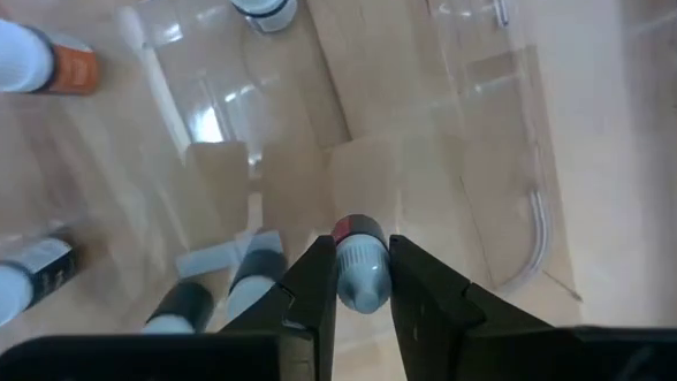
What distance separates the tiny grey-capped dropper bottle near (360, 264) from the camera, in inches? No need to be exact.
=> 4 inches
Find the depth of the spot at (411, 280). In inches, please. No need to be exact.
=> 3 inches
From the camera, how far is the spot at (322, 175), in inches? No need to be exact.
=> 6 inches
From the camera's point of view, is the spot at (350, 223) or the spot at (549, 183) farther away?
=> the spot at (549, 183)
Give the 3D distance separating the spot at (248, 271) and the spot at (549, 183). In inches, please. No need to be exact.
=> 5 inches
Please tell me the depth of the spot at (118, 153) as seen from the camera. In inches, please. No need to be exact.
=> 5 inches
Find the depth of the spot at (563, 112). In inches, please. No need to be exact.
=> 6 inches
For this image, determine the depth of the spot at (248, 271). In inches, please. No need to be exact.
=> 5 inches
